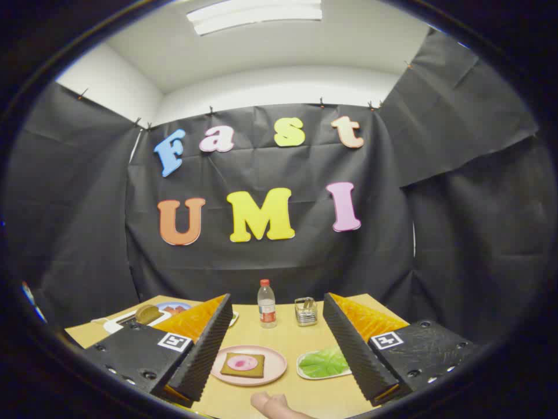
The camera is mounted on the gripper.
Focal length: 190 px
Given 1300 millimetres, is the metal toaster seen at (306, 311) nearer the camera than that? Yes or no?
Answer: yes
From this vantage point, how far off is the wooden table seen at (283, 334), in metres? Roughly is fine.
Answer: 0.49 metres
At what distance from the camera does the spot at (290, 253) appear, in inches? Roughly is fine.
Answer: 38 inches
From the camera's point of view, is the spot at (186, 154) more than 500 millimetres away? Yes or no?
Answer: yes
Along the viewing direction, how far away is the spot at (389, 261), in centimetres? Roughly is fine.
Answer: 89 centimetres
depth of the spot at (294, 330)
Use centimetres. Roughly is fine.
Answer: 52 centimetres
